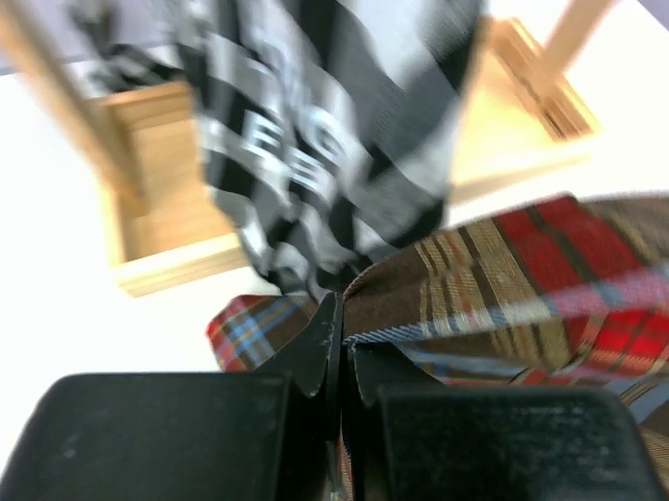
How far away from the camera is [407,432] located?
31mm

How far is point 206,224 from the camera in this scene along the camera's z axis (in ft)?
1.50

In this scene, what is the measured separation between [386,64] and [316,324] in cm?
9.8

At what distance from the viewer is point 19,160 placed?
0.49 meters

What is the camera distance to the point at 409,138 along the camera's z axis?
0.17 meters

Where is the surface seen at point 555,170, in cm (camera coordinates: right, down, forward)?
(26.3, -9.8, 49.5)

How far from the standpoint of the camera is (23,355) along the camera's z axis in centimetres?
39.0

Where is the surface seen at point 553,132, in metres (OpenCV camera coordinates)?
(0.283, -0.158, 0.536)

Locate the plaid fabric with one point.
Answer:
(502, 277)

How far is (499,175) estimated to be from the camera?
1.492 feet

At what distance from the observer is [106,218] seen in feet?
1.32

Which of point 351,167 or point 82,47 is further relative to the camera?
point 82,47

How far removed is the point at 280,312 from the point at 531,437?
0.37 meters

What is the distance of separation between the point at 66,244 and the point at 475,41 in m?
0.47

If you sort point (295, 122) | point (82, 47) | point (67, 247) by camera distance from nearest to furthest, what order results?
point (295, 122) → point (67, 247) → point (82, 47)

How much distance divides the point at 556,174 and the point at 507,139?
0.08 metres

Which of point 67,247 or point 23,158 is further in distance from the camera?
point 23,158

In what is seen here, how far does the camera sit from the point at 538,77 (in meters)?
0.52
